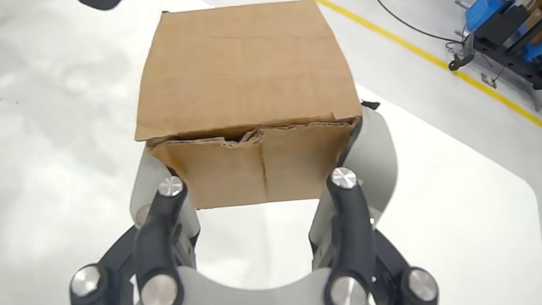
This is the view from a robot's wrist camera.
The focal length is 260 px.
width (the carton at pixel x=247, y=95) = 3.3 inches
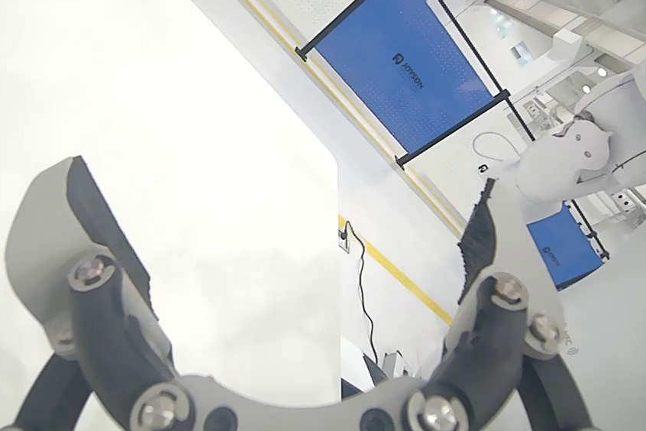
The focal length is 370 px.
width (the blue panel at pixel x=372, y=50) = 35.1 inches
